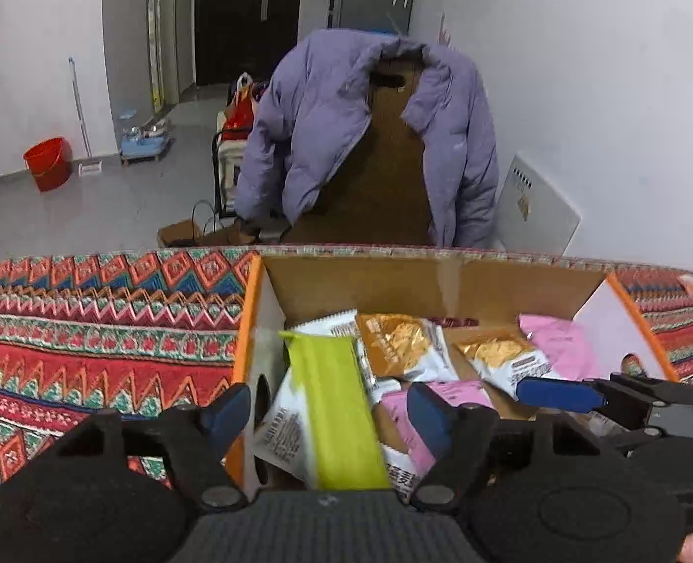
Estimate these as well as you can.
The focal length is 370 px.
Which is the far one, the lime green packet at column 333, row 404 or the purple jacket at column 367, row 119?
The purple jacket.
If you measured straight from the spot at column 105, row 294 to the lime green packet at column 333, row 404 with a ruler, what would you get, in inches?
9.4 inches.
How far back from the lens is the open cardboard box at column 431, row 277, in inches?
10.9 inches.
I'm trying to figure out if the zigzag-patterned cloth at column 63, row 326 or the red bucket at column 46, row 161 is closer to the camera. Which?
The zigzag-patterned cloth.
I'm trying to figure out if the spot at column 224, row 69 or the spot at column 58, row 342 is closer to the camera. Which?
The spot at column 58, row 342.
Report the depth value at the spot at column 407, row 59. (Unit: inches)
30.4 inches.
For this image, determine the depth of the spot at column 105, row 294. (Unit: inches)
11.2 inches.
